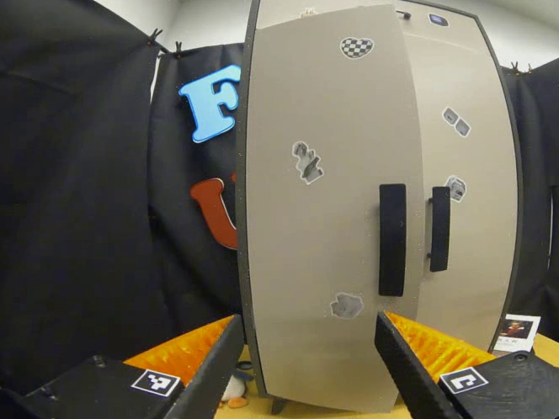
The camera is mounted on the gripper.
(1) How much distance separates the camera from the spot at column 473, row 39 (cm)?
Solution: 37.0
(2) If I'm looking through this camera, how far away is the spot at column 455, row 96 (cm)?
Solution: 37.1
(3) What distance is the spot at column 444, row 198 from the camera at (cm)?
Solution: 34.9
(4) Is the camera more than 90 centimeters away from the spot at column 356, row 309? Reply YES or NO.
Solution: NO
